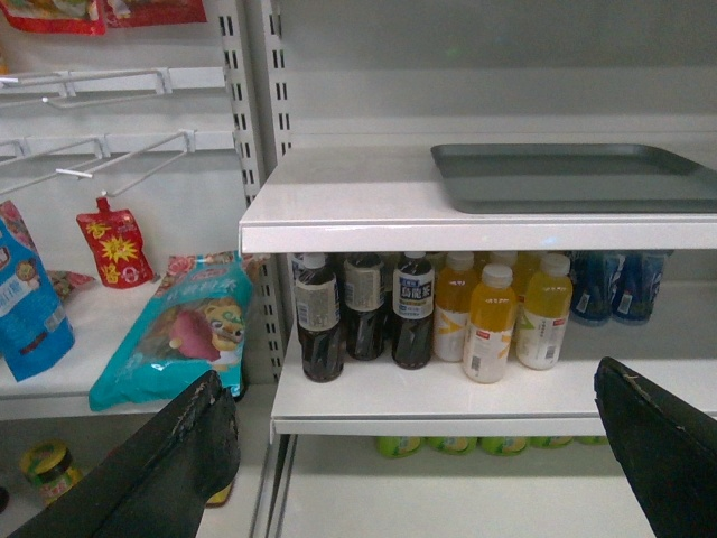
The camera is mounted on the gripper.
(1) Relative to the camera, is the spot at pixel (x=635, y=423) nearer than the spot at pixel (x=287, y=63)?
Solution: yes
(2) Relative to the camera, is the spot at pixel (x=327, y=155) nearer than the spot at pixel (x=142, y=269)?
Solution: yes
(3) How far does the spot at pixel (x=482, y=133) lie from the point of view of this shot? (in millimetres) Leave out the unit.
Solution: 798
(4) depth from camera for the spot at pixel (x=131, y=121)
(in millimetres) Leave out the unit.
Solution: 777
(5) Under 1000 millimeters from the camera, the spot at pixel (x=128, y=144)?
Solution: yes
